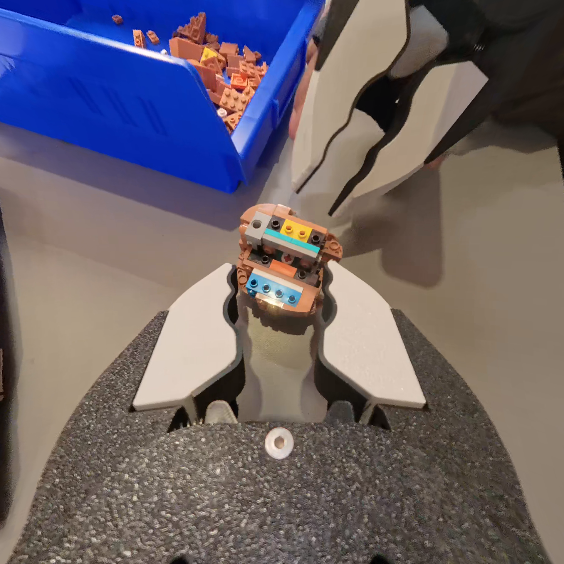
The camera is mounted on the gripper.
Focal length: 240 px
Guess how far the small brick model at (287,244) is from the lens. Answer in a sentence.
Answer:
From the viewpoint of this photo, the small brick model at (287,244) is 12.9cm away.
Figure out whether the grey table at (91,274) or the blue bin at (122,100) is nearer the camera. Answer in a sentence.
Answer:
Out of the blue bin at (122,100) and the grey table at (91,274), closest to the camera is the blue bin.
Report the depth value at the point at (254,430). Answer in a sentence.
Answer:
Along the camera's viewing axis, the point at (254,430) is 5.2cm out.
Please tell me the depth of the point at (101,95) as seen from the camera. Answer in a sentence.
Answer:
The estimated depth of the point at (101,95) from the camera is 13.9cm.
